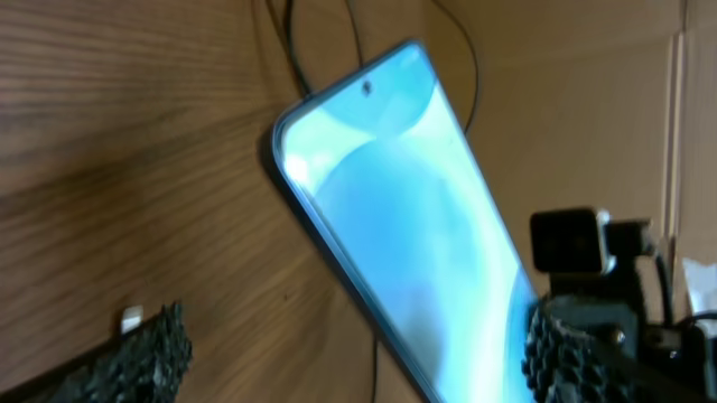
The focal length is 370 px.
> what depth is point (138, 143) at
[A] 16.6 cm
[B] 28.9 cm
A
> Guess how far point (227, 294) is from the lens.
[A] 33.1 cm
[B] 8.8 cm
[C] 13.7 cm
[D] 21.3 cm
D
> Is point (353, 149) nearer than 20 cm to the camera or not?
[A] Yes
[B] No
A
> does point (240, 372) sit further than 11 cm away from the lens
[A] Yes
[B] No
A
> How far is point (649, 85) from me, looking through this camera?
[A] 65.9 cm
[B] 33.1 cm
A
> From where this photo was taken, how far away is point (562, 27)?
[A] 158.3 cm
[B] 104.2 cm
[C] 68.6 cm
C
